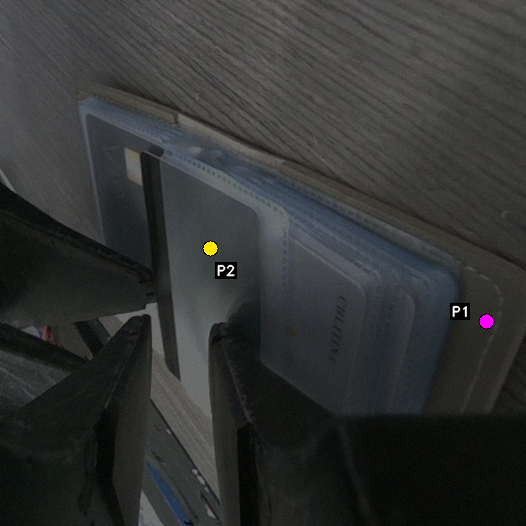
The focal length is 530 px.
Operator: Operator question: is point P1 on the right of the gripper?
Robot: yes
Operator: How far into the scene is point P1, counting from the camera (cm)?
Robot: 9.2cm
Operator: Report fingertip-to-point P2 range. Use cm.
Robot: 2.5cm
